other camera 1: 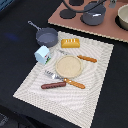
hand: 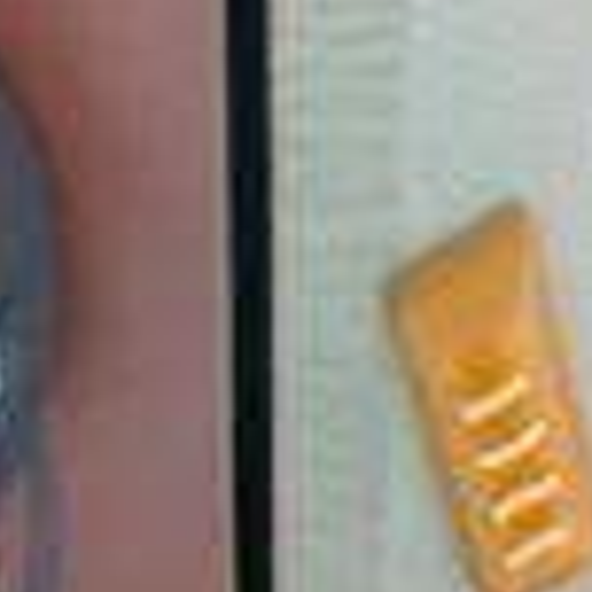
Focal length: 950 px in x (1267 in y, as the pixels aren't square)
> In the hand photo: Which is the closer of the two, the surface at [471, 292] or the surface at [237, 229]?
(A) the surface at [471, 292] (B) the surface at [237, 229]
A
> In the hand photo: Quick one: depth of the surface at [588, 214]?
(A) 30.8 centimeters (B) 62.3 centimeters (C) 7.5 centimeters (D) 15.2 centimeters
A
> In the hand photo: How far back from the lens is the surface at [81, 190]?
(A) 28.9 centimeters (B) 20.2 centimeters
A
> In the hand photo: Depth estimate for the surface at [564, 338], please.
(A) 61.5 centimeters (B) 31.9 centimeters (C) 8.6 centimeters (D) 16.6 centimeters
B
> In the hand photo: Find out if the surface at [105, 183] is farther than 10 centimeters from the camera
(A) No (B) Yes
B
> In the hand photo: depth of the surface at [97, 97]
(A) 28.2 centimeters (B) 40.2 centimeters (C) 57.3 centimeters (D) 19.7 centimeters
A
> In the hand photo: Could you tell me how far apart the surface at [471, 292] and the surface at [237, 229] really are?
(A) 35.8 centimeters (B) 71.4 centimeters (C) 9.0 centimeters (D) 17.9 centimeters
C
